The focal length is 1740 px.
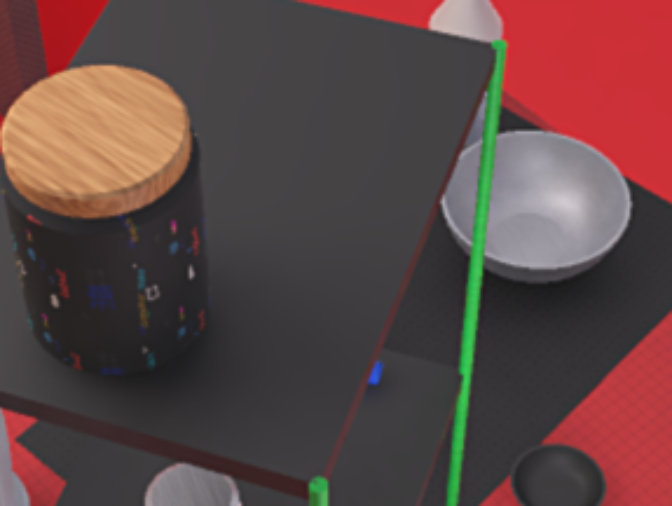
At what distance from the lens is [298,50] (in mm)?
969

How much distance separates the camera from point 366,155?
0.916 meters

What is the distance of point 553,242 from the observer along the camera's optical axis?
168.8 cm

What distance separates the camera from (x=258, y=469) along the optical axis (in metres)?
0.789

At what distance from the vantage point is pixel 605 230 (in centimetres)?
166.8

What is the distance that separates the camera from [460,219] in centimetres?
167.8

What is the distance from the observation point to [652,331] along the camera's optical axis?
1.623 meters

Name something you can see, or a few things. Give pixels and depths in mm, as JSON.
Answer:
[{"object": "jar", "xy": [106, 219], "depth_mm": 738}, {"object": "bowl", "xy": [558, 483], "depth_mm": 1508}]

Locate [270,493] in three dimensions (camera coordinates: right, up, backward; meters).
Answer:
(-0.043, -0.156, -1.131)

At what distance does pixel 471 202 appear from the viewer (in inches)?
66.86

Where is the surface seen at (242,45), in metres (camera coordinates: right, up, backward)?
(-0.052, 0.116, -0.972)
